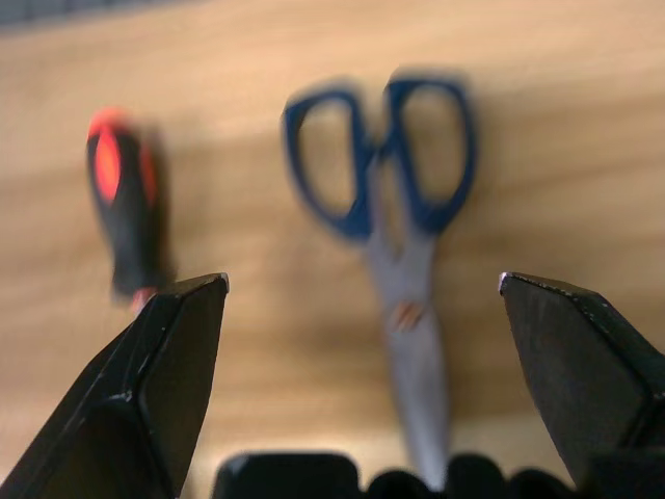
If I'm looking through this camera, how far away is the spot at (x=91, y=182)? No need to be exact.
18 centimeters
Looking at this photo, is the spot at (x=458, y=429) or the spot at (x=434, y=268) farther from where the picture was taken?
the spot at (x=434, y=268)
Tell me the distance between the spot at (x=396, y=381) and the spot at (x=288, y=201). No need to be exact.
9 centimeters
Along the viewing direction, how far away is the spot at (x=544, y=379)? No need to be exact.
8 centimeters
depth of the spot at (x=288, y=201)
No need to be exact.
18 centimeters
